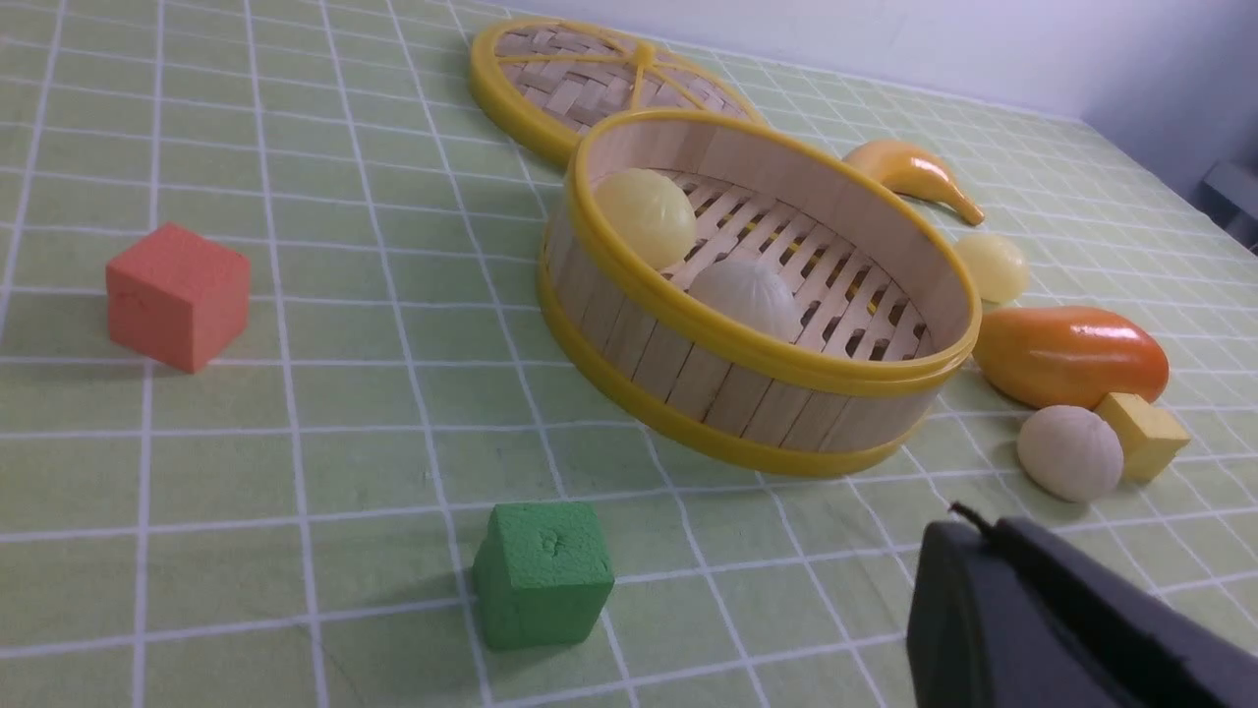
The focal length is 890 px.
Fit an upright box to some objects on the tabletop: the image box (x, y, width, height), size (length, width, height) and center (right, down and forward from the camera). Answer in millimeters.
1. green block: [473, 502, 141, 148], [36, 33, 34], [-31, 74, 290] mm

